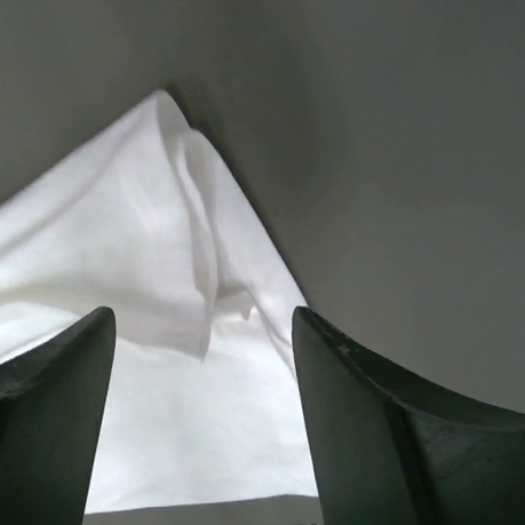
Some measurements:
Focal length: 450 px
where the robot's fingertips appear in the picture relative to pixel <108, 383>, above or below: Above
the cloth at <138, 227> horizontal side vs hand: Left
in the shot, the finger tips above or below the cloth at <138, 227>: Below
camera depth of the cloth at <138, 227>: 21 cm
